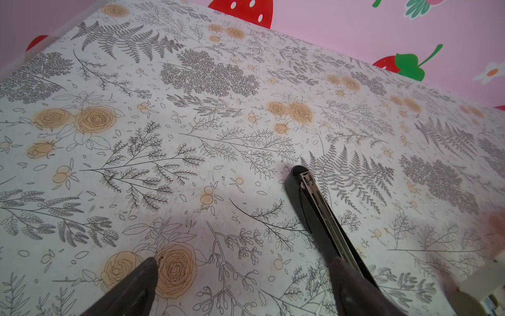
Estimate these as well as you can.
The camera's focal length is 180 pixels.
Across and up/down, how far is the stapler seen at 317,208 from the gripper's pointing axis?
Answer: right by 7.6 centimetres, then down by 3.0 centimetres
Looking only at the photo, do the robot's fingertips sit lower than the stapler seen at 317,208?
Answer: yes
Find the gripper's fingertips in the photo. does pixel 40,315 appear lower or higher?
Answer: lower
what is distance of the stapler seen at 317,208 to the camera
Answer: 18.1 centimetres
